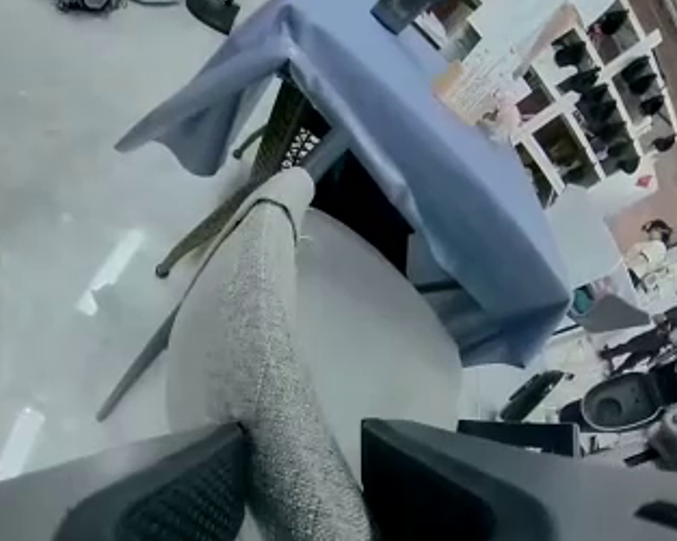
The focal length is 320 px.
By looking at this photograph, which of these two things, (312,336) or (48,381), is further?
(48,381)

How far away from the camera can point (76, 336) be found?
0.54 m

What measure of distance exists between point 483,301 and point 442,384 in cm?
15.3

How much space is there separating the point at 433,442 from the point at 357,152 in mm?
313

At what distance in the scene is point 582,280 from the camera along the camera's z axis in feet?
5.06

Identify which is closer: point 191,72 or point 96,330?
point 96,330

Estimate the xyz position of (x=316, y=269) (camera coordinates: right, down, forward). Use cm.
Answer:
(-2.9, -0.1, 43.0)

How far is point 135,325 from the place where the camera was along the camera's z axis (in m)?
0.63

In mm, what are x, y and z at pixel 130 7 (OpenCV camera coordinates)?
(-870, -1153, 1007)

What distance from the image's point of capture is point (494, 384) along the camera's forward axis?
173.0cm

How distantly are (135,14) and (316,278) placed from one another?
1.50 meters

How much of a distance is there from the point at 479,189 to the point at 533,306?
0.25 meters

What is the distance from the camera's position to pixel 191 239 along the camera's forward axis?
62.8 cm

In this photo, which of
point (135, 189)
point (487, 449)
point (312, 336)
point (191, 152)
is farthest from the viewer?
point (135, 189)

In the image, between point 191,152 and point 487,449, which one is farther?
point 191,152

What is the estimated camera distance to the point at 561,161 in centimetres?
270.9

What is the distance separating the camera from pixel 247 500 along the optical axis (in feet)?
0.28

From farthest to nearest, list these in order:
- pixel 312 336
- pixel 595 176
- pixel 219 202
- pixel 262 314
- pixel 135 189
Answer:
1. pixel 595 176
2. pixel 219 202
3. pixel 135 189
4. pixel 312 336
5. pixel 262 314

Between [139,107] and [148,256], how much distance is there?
1.774ft

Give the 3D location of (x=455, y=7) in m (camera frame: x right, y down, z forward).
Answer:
(0.948, -2.012, 2.069)

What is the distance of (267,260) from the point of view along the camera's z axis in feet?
0.39

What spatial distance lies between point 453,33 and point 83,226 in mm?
2548

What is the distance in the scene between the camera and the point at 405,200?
0.39 metres
